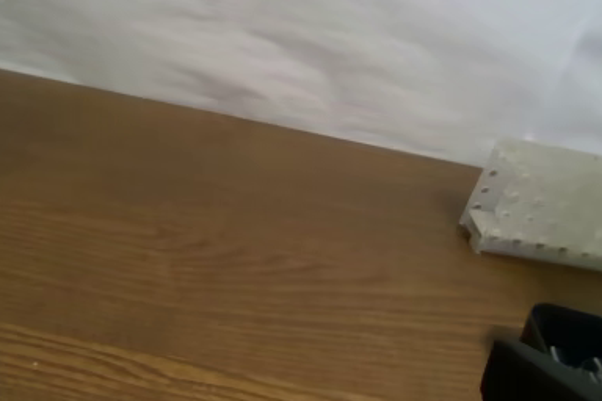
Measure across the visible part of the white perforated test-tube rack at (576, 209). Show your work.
Physical size ≈ 10.1 cm
Edges: (579, 264), (598, 155)
Size in the image = √((598 − 579)² + (264 − 155)²) = 111 px
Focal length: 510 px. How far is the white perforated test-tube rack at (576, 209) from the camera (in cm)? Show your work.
Depth = focal length × physical size ÷ size in the image = 510 × 10.1 ÷ 111 = 46.4 cm
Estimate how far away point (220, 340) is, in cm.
32.6
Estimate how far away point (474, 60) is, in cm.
57.1
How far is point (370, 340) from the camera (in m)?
0.348
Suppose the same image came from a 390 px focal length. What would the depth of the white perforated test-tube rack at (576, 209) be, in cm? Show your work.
Depth = focal length × physical size ÷ size in the image = 390 × 10.1 ÷ 111 = 35.5 cm
